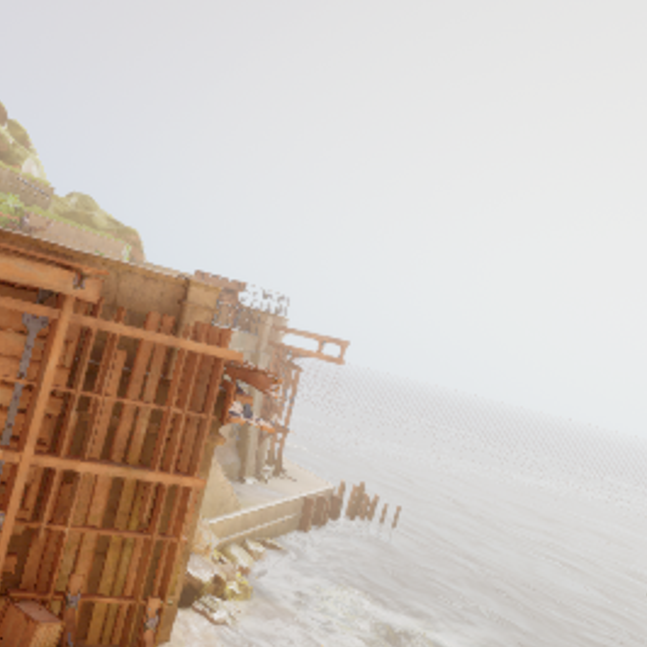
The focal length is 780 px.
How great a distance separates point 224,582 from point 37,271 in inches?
618

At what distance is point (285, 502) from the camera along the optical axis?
3191cm

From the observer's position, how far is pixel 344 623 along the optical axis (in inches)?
1011

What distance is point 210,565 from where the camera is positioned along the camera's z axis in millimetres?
23014

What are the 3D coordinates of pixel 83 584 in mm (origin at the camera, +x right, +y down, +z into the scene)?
(-3350, 3483, 10821)

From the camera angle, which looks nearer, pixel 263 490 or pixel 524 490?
pixel 263 490

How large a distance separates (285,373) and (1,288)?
27.7m

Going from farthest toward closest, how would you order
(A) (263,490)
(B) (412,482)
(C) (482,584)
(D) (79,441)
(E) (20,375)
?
(B) (412,482), (C) (482,584), (A) (263,490), (D) (79,441), (E) (20,375)

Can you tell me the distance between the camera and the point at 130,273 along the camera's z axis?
10.9m

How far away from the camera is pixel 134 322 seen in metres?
11.0

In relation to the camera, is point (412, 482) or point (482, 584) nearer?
point (482, 584)

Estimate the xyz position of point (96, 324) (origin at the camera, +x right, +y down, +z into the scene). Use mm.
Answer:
(-3086, -18, 10135)

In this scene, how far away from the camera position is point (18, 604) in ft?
31.8

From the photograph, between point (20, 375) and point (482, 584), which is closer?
point (20, 375)

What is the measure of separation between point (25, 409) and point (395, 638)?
60.6 ft

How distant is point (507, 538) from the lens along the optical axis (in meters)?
53.6

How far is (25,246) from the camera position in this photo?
987cm

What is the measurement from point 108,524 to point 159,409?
5.56ft

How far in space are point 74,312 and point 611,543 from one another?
61396mm

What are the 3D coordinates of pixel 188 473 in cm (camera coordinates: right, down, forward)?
(-205, 209, 1154)

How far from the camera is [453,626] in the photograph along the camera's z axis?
3119cm

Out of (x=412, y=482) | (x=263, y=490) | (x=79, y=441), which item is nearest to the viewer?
(x=79, y=441)

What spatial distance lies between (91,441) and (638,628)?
3535cm
